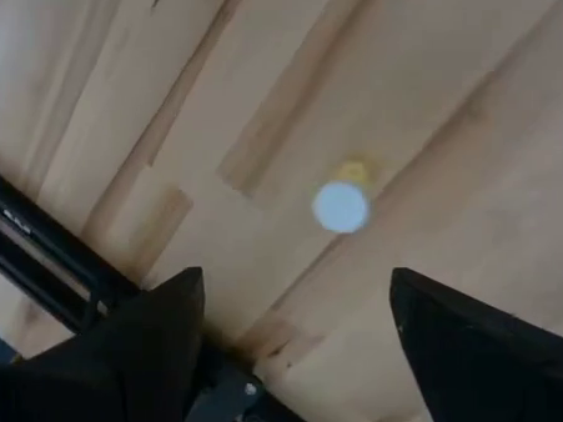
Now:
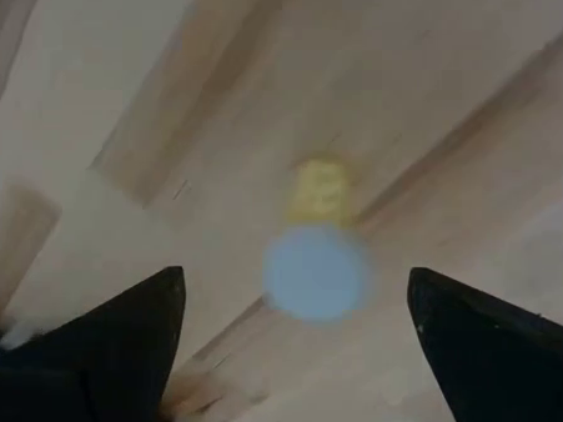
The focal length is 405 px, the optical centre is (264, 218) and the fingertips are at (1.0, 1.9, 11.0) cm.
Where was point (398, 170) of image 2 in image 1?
[400, 165]
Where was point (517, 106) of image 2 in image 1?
[470, 121]
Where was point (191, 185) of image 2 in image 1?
[274, 181]
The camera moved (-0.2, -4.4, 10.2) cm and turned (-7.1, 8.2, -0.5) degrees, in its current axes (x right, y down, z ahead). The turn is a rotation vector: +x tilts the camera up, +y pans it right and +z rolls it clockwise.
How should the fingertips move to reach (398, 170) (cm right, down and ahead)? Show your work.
Match in image 1: (400, 165)
Lens distortion: small
Corrected for the turn = (400, 165) rotated by (7.1, -8.2, 0.5) degrees = (341, 117)
Disparity in x = 341 - 398 = -57 px
Pixels from centre = 341 - 264 = 77 px
Depth = (focal length * move right - pixels from centre * move ahead) / disparity = (405 * (-0.2) - 77 * 10.2) / (-57) = (-81 - 785.4) / (-57) = -866.4 / (-57) = 15.2 cm
Right of the camera = (x - centre x) * depth / focal length = (398 - 264) * 15.2 / 405 = 5.0 cm
Down from the camera = (y - centre y) * depth / focal length = (170 - 218) * 15.2 / 405 = -1.8 cm
Offset = (right, down, depth) - fingertips = (5.0, -1.8, 15.2) - (1.0, 1.9, 11.0) = (4.0, -3.7, 4.2) cm
If I closed now, would that point be between the fingertips? no
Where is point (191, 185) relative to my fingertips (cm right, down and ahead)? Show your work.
Match in image 1: (274, 181)
Lens distortion: small
Corrected for the turn = (274, 181) rotated by (7.1, -8.2, 0.5) degrees = (216, 129)
Disparity in y = 129 - 185 = -56 px
Pixels from centre = 129 - 218 = -89 px
Depth = (focal length * move down - pixels from centre * move ahead) / disparity = (405 * (-4.4) - (-89) * 10.2) / (-56) = (-1782 - (-907.8)) / (-56) = -874.2 / (-56) = 15.6 cm
Right of the camera = (x - centre x) * depth / focal length = (191 - 264) * 15.6 / 405 = -2.8 cm
Down from the camera = (y - centre y) * depth / focal length = (185 - 218) * 15.6 / 405 = -1.3 cm
Offset = (right, down, depth) - fingertips = (-2.8, -1.3, 15.6) - (1.0, 1.9, 11.0) = (-3.8, -3.2, 4.6) cm
If I closed now, would that point be between the fingertips? no
